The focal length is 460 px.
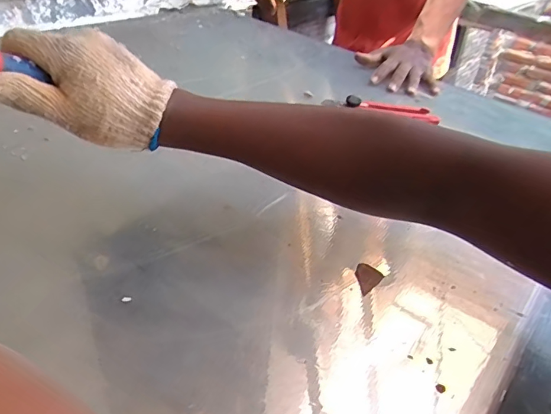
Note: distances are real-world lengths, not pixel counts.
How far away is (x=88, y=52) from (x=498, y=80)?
8.688ft

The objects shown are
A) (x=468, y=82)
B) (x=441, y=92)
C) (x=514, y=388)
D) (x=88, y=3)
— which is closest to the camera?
(x=514, y=388)

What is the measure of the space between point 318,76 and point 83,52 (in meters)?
0.584

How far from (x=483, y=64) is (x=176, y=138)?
2.523 meters

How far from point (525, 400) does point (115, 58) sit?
15.20 inches

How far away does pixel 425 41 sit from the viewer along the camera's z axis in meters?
0.822

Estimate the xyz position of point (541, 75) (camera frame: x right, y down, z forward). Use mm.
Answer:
(1325, -651, 2303)

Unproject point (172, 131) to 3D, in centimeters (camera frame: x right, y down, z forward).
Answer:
(-8.9, -6.5, 39.8)

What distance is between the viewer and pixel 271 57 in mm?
863

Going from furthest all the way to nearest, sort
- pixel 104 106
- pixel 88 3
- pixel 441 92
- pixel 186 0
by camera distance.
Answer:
1. pixel 186 0
2. pixel 88 3
3. pixel 441 92
4. pixel 104 106

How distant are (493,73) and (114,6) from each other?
2237 mm

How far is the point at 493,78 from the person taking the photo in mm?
2533

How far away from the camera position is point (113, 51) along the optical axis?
0.366 meters

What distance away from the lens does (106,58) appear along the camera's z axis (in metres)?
0.357

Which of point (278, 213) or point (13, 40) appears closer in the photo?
point (13, 40)

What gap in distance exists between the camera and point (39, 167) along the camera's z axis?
1.533ft

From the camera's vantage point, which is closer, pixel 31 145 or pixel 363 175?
pixel 363 175

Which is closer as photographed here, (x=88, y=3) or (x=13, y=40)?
(x=13, y=40)

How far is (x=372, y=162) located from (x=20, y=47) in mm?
280

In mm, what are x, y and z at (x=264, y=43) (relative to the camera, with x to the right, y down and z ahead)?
(-21, -315, 892)

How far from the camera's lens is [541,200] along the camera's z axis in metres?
0.327

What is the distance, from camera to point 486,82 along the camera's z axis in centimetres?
258.9

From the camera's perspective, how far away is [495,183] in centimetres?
34.8
